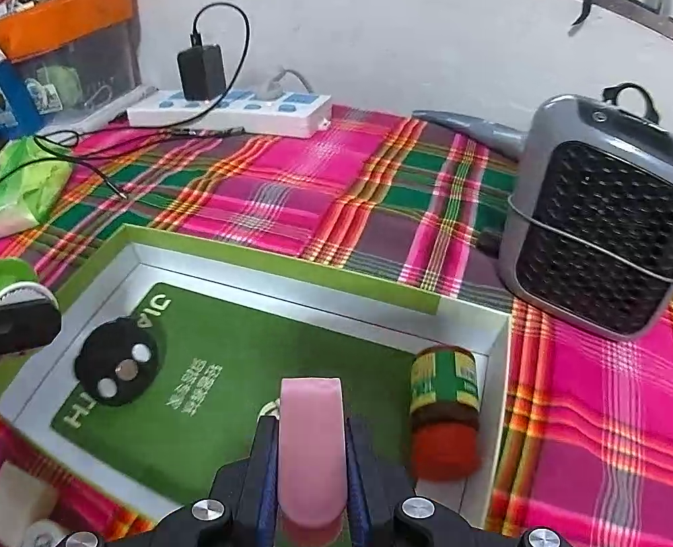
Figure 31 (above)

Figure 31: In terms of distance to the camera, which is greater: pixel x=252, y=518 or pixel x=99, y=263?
pixel x=99, y=263
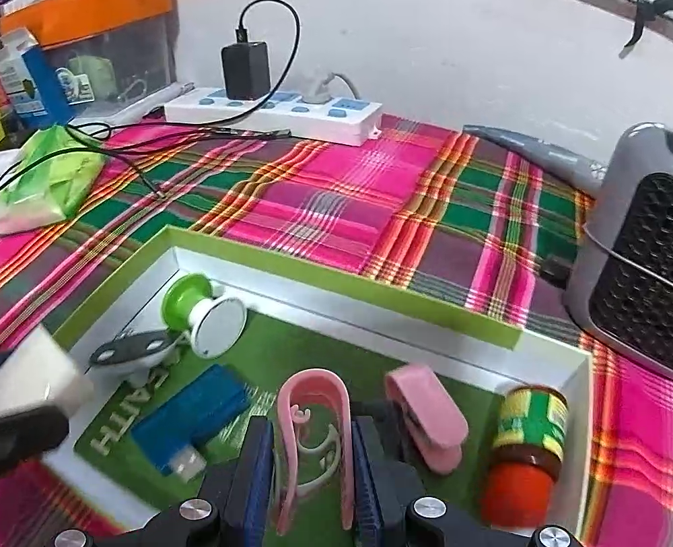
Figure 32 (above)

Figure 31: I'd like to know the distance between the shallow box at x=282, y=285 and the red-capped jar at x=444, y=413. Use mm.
around 116 mm
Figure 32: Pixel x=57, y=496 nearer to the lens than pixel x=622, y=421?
yes
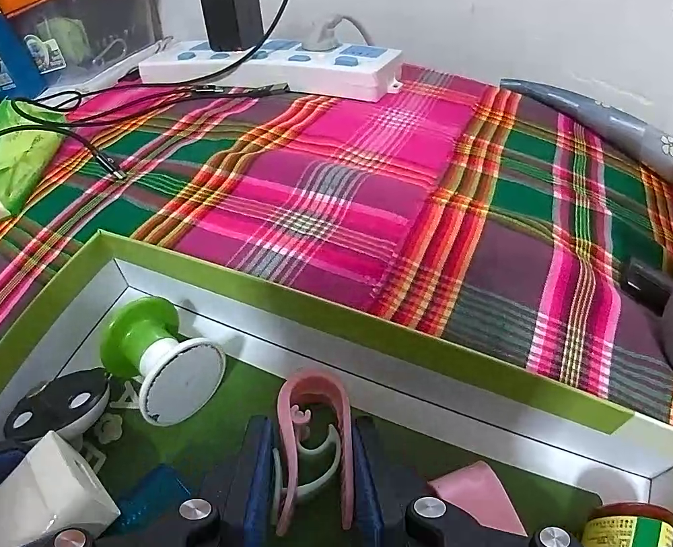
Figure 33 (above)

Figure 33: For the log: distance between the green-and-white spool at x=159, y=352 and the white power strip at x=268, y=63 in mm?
around 275 mm
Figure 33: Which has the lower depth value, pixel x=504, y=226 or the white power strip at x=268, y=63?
pixel x=504, y=226
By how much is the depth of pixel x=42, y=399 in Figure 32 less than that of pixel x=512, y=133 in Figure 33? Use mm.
168 mm
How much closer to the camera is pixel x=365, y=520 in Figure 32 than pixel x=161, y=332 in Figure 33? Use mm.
47 mm
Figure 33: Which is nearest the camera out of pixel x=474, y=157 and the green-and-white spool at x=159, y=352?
the green-and-white spool at x=159, y=352
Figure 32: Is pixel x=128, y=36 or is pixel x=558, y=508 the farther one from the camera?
pixel x=128, y=36
